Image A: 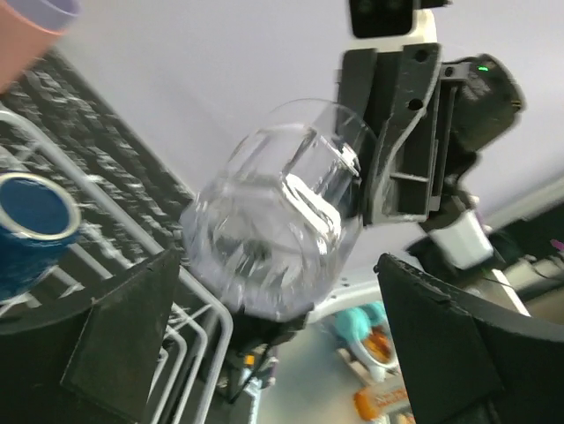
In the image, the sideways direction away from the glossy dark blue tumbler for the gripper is right.
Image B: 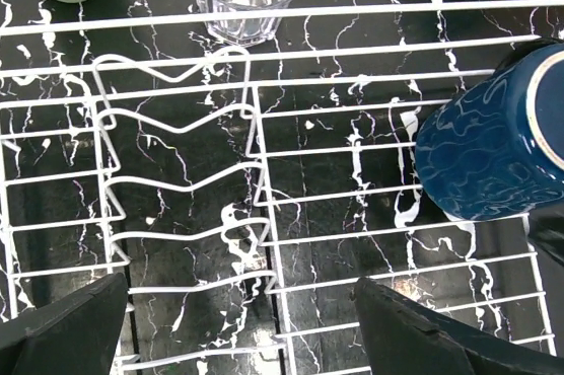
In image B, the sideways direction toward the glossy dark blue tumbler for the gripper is right.
